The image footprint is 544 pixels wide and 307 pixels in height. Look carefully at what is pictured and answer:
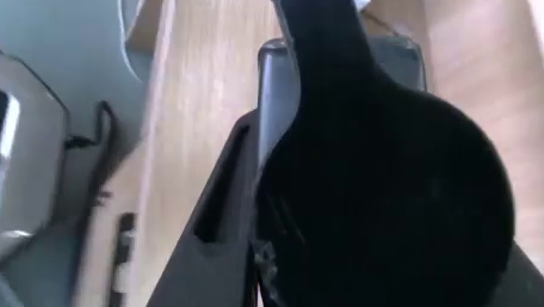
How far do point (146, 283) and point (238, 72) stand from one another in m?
0.26

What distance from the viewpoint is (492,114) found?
0.59 meters

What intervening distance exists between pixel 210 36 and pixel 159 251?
0.26 m

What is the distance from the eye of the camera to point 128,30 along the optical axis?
121.6 centimetres

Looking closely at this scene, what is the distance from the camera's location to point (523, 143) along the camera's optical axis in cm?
54.2

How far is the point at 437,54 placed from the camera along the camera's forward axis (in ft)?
2.33

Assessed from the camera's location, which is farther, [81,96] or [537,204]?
[81,96]

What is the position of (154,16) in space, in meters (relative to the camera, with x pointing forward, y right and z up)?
(1.047, -0.314, 0.370)

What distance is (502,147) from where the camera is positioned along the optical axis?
56.5cm

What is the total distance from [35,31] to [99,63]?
17.8 cm

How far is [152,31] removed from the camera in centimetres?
111.1

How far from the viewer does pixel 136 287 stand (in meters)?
0.36

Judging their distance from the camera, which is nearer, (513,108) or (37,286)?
(513,108)

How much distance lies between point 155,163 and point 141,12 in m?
0.77

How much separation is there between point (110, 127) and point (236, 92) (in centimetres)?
75.9

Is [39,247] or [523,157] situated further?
[39,247]

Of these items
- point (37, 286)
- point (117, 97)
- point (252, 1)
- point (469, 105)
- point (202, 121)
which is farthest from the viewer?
point (117, 97)

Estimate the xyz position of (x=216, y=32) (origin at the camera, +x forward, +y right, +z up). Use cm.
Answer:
(48.0, -6.8, 14.9)

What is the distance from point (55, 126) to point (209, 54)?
54.9 cm

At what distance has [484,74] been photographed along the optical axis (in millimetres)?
620

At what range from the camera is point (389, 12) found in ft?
2.26

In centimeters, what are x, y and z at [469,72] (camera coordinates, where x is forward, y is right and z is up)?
(64.5, 33.8, 13.9)

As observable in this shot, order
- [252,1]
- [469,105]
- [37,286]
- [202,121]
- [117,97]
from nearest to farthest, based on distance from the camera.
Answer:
1. [202,121]
2. [252,1]
3. [469,105]
4. [37,286]
5. [117,97]
